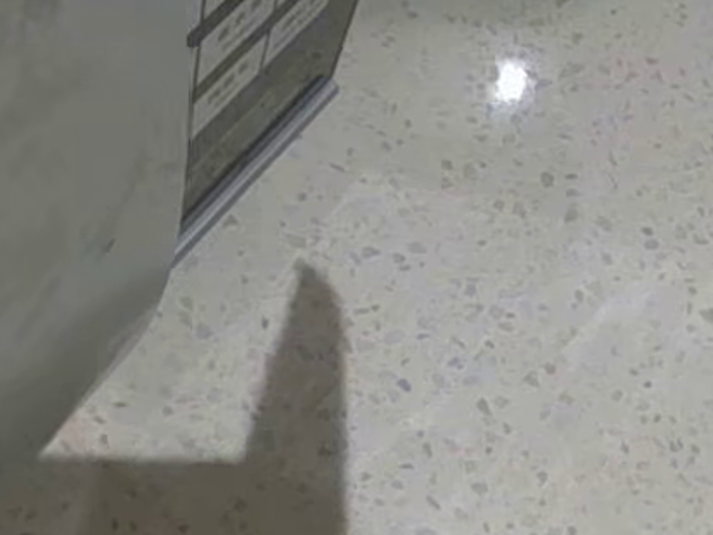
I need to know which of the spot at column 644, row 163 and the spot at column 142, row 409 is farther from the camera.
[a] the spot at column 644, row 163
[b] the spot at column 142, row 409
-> a
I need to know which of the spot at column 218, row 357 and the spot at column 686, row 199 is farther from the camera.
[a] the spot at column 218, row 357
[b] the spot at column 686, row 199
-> b
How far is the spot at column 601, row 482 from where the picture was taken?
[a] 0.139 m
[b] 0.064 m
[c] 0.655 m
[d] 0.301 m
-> d
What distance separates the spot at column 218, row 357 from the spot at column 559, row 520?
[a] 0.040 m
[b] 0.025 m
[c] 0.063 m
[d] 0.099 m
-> d
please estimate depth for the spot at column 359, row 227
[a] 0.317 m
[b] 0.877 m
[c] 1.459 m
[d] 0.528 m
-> a
